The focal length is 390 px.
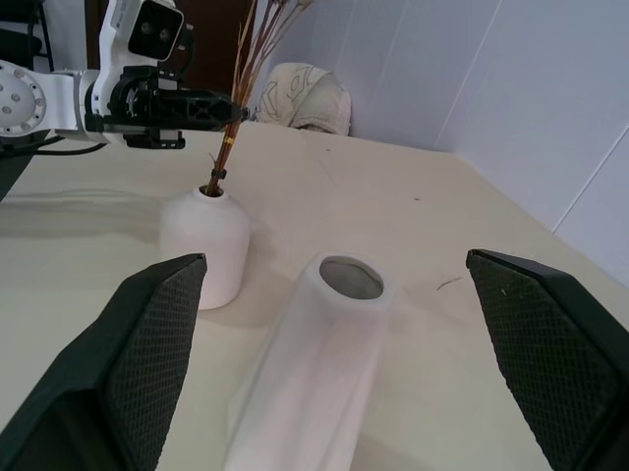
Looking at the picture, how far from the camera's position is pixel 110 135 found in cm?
30.9

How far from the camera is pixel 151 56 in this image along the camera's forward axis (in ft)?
0.98

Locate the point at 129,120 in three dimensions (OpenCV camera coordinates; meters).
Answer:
(-0.132, -0.085, 0.283)

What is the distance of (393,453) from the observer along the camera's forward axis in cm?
26.2

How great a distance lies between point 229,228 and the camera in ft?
0.98

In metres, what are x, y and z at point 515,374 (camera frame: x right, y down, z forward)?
(0.044, 0.029, 0.081)

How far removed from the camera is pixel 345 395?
0.616 ft

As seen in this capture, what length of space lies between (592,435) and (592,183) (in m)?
0.76

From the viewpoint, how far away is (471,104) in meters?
0.88

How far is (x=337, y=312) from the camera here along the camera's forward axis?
17.3cm

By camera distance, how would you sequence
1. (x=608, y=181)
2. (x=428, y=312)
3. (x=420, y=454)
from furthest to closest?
(x=608, y=181)
(x=428, y=312)
(x=420, y=454)

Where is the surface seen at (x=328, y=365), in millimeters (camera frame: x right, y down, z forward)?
(9, 61, 181)

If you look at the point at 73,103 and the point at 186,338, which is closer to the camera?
the point at 186,338

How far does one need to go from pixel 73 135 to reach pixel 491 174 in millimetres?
787

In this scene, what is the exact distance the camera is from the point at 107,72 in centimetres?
28.4

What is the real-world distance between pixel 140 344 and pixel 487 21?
1.00 metres

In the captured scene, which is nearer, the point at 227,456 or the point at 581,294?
the point at 581,294

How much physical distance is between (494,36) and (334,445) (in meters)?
0.91

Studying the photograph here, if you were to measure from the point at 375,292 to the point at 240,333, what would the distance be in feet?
0.60

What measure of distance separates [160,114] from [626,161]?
27.95 inches

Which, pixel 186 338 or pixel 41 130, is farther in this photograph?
pixel 41 130

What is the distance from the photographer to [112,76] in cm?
28.4

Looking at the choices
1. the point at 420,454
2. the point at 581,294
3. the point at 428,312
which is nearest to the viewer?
the point at 581,294
